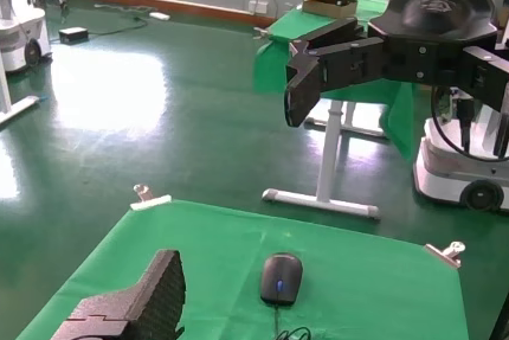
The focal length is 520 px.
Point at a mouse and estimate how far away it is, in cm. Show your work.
Position in the image: (283, 264)
Endpoints: (261, 278), (301, 278)
Apparent size = 301 - 261 = 40 px
Actual size ≈ 6.1 cm
Depth = focal length · actual size / apparent size = 520 · 6.1 / 40 = 79.3 cm
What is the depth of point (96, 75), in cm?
349.3
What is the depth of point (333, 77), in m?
0.300
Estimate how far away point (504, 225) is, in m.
2.480
